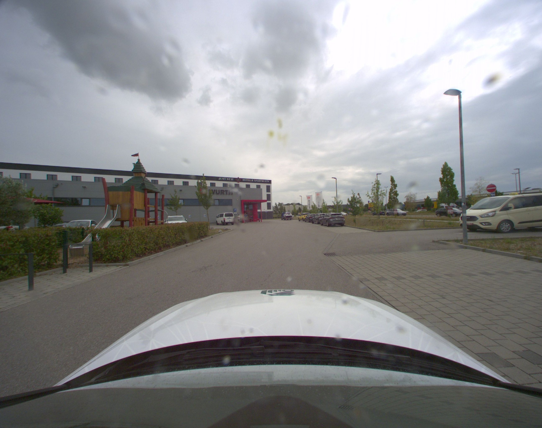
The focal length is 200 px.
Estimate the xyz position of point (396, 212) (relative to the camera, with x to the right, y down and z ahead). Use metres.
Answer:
(20.84, -0.01, 34.84)

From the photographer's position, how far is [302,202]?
50.8 meters

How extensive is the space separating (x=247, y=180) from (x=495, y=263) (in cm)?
6948

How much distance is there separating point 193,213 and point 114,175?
3502 centimetres

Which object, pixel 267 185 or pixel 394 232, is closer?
pixel 394 232

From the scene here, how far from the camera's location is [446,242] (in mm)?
8132

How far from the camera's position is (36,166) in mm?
45969

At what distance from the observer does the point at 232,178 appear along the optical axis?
6940 centimetres

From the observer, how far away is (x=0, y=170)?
43335mm

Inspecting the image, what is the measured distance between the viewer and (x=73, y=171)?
49.2m

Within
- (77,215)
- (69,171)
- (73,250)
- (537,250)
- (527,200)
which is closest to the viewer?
(537,250)

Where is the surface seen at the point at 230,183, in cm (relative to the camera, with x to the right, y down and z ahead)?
(-1496, -994, 6876)

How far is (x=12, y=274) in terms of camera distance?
508cm

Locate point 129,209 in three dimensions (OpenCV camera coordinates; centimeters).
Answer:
(-789, -19, 1099)

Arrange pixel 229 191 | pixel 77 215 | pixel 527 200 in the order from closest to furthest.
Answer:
1. pixel 527 200
2. pixel 77 215
3. pixel 229 191

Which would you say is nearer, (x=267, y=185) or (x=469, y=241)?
(x=469, y=241)

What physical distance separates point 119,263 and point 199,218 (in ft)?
97.9

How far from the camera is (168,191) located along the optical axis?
108 ft

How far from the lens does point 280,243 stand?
10344mm

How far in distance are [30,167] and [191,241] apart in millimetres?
61640

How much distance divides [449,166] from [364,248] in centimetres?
2441

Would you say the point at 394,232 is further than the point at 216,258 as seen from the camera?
Yes

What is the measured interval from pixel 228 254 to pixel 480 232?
44.5 feet
